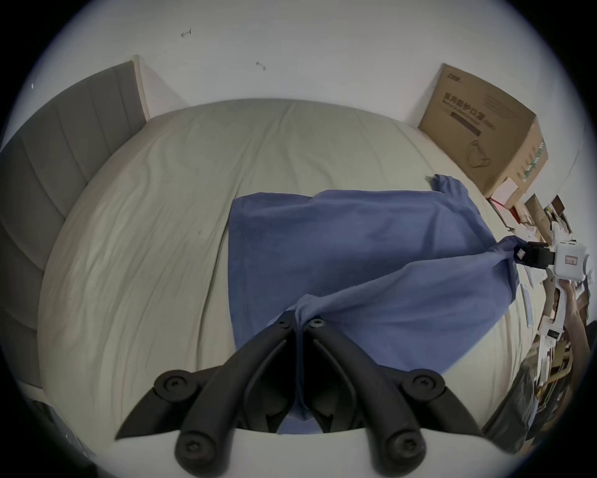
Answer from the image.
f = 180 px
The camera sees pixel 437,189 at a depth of 35 centimetres.
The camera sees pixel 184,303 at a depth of 16 centimetres.
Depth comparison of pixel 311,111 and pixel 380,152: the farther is pixel 311,111.
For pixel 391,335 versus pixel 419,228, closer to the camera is pixel 391,335.
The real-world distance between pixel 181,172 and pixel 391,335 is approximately 42 centimetres.
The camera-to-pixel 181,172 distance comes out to 28 centimetres.
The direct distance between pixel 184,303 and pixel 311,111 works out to 68 centimetres.
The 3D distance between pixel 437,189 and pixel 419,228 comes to 20 centimetres.
